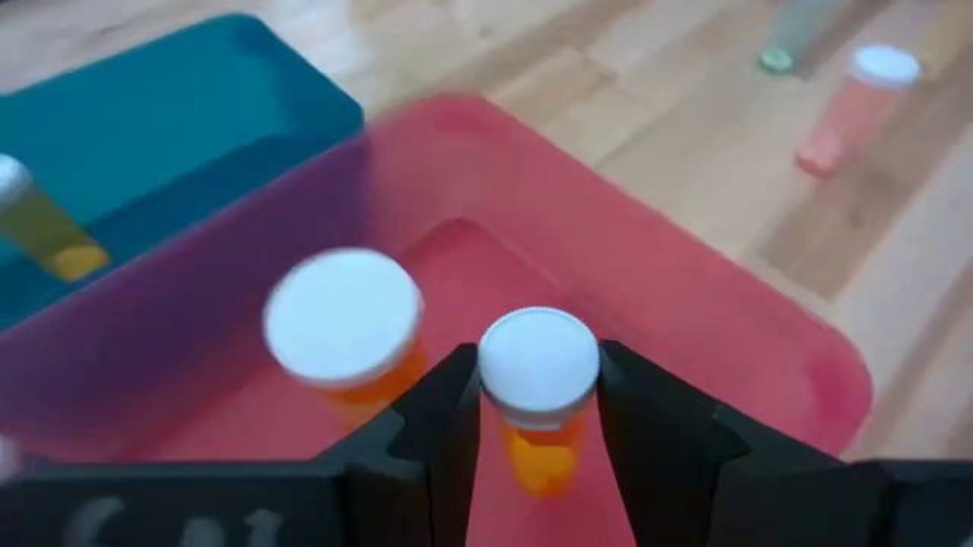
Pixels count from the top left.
* **the white cap seen at [342, 310]_width:** 1.7 inches.
* **nearer of the pink plastic bin seen at [450, 190] and the white cap seen at [342, 310]:** The white cap.
* **estimated 3D distance, the pink plastic bin seen at [450, 190] to the white cap seen at [342, 310]:** 4.5 inches.
